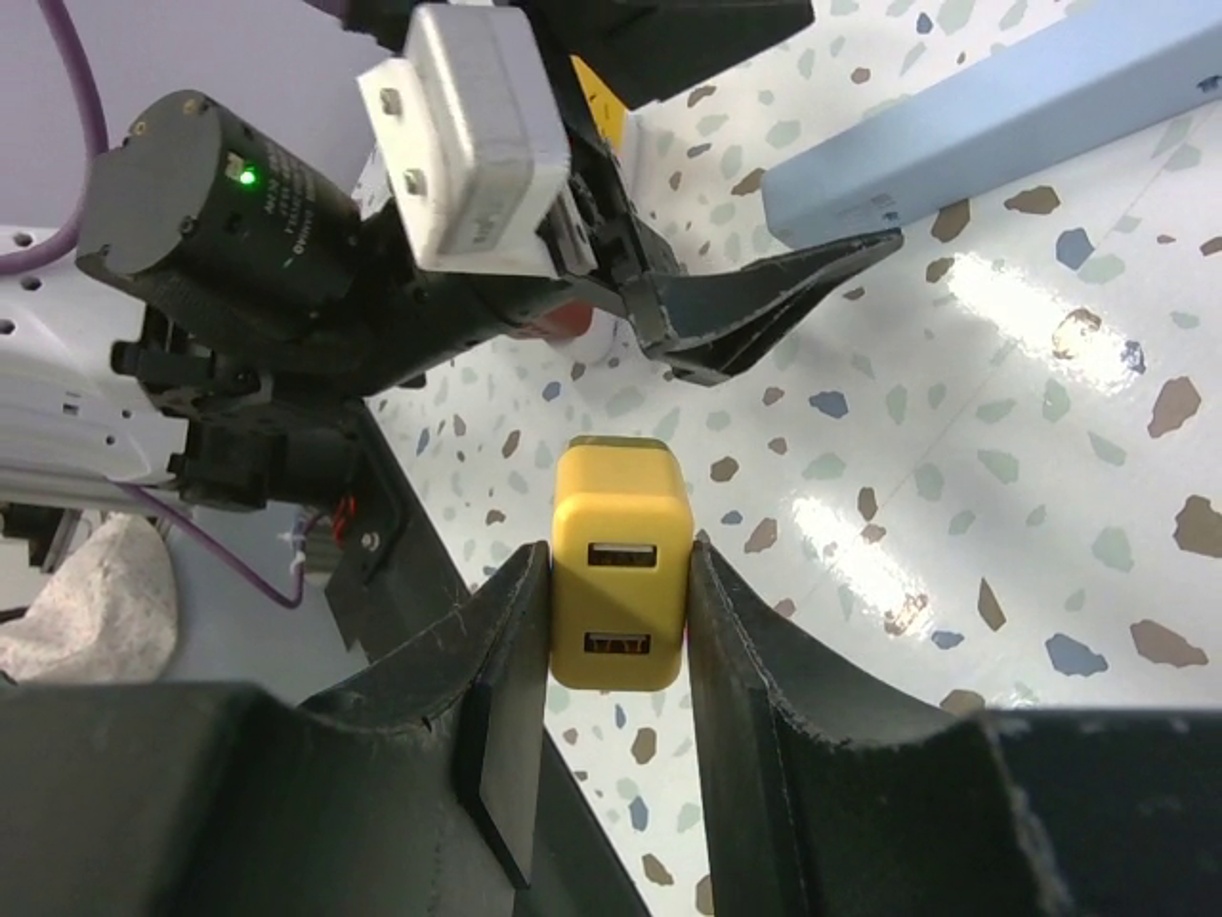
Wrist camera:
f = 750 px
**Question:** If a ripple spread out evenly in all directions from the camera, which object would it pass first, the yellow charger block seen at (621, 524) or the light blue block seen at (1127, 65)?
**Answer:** the yellow charger block

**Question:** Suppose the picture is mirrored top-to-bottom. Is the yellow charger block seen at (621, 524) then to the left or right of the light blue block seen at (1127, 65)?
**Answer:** left

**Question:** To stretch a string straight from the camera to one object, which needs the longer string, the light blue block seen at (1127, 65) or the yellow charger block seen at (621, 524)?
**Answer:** the light blue block

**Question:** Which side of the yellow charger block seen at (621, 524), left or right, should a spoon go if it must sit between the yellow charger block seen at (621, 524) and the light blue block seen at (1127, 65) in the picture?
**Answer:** right

